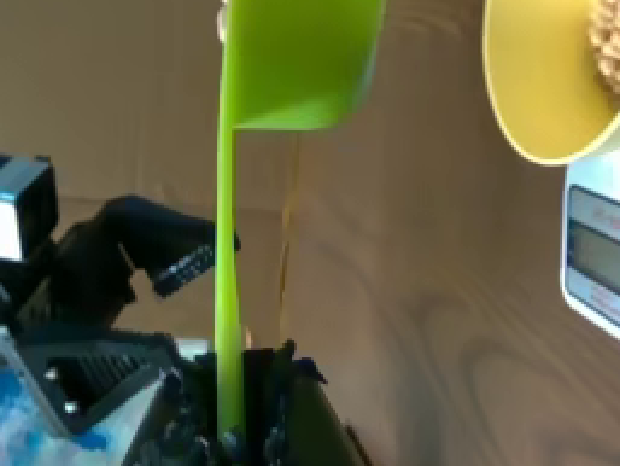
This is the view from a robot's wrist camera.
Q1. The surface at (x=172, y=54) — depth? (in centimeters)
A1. 103.1 centimeters

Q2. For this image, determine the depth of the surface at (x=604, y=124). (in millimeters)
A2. 316 millimeters

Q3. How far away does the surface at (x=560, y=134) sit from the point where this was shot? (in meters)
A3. 0.316 meters

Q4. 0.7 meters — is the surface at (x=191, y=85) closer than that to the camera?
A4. no

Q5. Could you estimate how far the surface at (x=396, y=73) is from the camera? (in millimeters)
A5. 710 millimeters

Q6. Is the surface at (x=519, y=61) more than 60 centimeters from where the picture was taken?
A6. no

